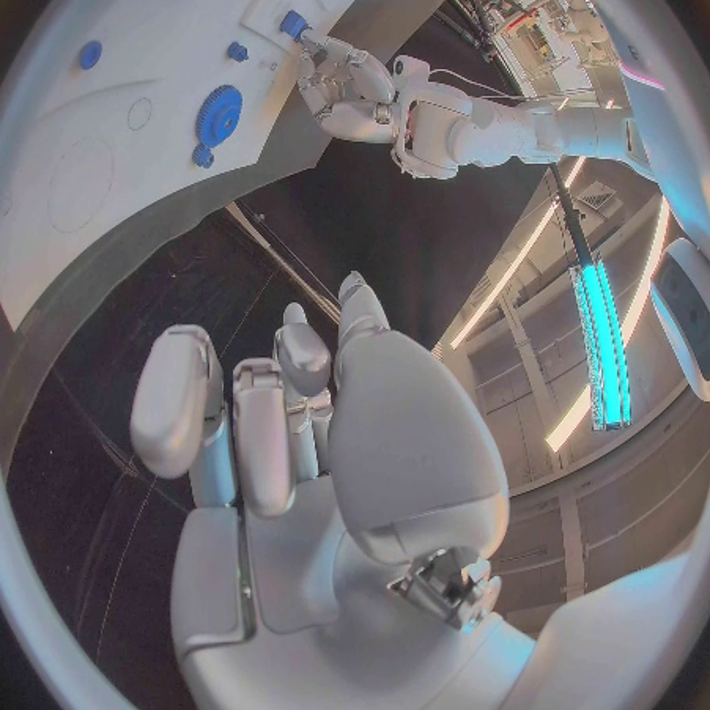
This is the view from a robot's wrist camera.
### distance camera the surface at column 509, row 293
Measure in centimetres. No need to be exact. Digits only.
253

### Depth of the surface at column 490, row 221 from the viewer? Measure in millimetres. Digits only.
885

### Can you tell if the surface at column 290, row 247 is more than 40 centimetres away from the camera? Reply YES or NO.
YES.

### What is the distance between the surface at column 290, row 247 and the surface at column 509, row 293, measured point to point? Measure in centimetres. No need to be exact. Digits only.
296

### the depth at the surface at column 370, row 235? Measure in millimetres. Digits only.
982

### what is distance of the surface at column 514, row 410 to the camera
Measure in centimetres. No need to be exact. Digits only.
209

